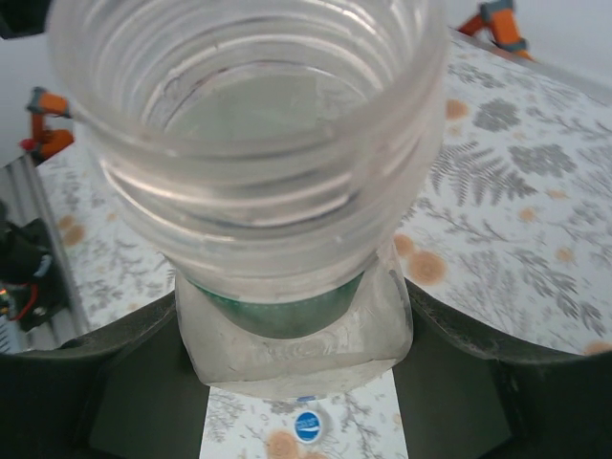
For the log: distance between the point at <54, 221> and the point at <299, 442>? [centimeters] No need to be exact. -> I get 54 centimeters.
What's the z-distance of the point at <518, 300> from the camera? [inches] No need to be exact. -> Looks like 15 inches.
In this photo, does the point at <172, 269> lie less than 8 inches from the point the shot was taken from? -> no
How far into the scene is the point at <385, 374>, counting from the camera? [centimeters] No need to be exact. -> 38 centimeters, roughly.
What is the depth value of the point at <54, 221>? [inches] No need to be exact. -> 24 inches.
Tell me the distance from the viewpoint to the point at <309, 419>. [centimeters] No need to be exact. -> 36 centimeters or so.
